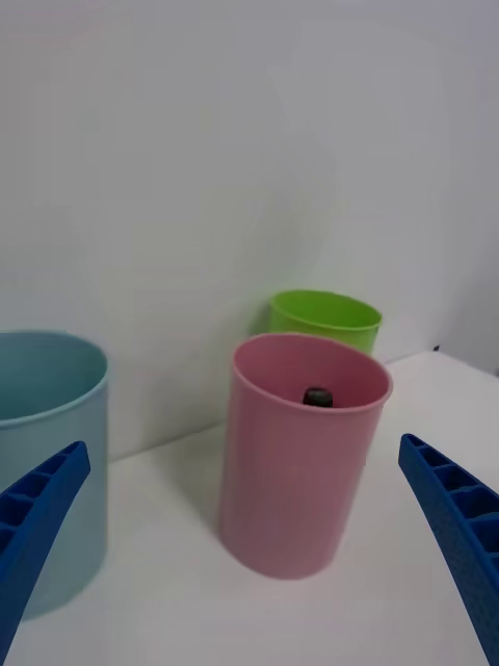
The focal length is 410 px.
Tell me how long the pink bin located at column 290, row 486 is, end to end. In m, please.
It measures roughly 0.268 meters.
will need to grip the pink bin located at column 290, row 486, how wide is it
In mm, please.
The pink bin located at column 290, row 486: about 139 millimeters.
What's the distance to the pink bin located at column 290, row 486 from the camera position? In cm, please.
Roughly 38.2 centimeters.
